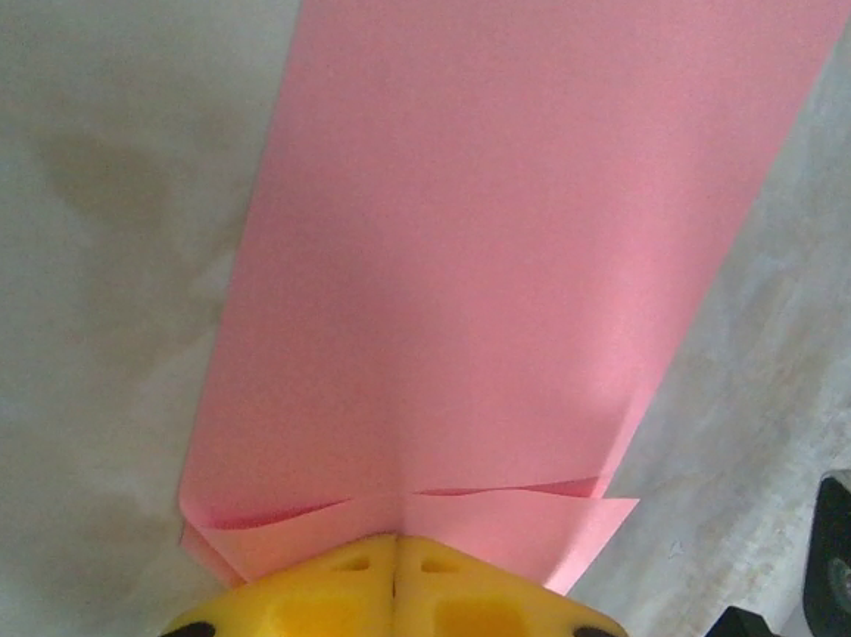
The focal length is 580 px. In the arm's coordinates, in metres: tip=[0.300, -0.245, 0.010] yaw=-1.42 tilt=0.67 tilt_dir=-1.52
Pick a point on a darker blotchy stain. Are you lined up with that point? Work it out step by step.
Darker blotchy stain: pixel (89, 171)
Going straight down, the gripper lands at: (390, 561)
Gap right in the image ≈ -0.029 m
Gap up in the image ≈ 0.066 m
Image right, in the arm's axes = (cos(yaw), sin(yaw)) = (cos(-1.42), sin(-1.42)) = (0.150, -0.989)
Image up, in the arm's axes = (-sin(yaw), cos(yaw)) = (0.989, 0.150)
Move = gap right · image right + gap up · image up = -0.029 · (0.150, -0.989) + 0.066 · (0.989, 0.150) = (0.061, 0.039) m
Target = tip + move = (0.300, -0.245) + (0.061, 0.039) = (0.361, -0.206) m
Distance to move = √(0.061² + 0.039²) = 0.072 m
Lined up (within 0.02 m)? 0.072 ≥ 0.02, so no
